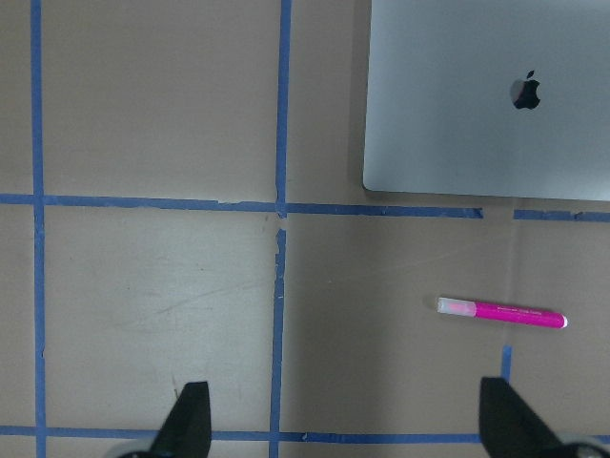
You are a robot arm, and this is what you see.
[request] What's the remaining forward stroke to the pen at (500, 312) (inches)? Number only.
[reply] 11.4
[request] How far do I need to slide sideways to line up with the pen at (500, 312) (inches)? Number only. Positive means left.
[reply] -7.2
